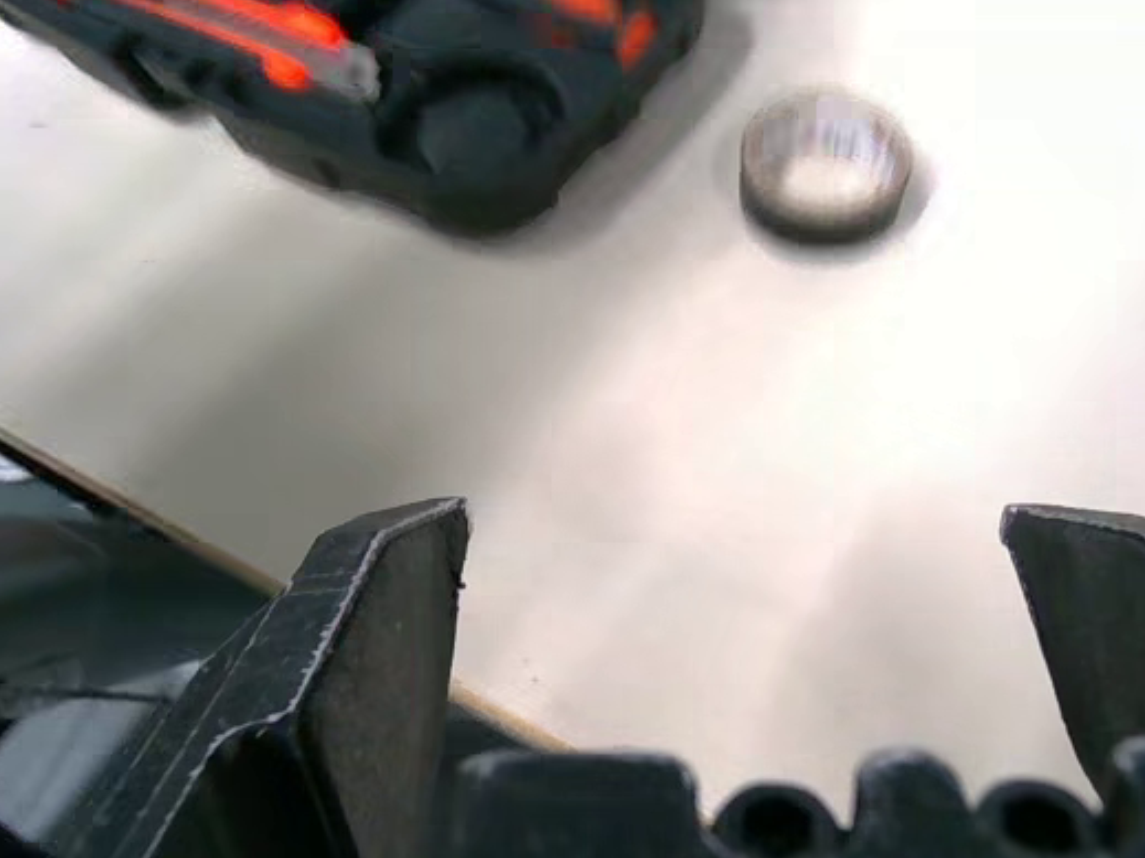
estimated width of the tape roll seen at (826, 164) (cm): 4.9
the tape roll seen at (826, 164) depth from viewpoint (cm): 25.6
